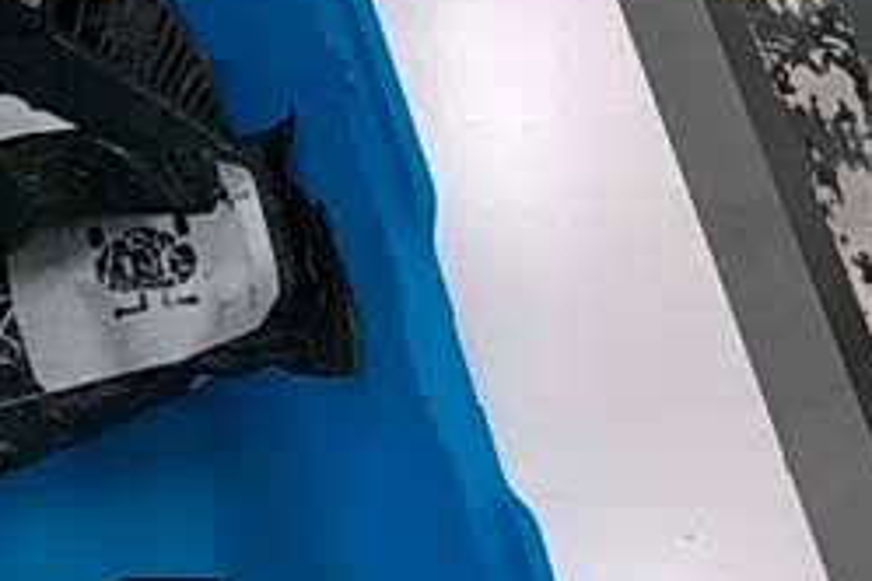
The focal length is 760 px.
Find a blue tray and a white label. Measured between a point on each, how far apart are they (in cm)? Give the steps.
Blue tray: pixel (320, 491), depth ~ 23.7 cm
White label: pixel (145, 288), depth ~ 19.8 cm
Difference across the image ~ 7.0 cm
Depth difference = 23.7 - 19.8 = 3.9 cm
Straight-line distance = sqrt(difference across the image**2 + depth difference**2) = sqrt(7.0**2 + 3.9**2) = 8.0 cm
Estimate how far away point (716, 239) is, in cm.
150.4
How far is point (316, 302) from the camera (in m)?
0.21
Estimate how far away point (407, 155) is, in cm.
20.6
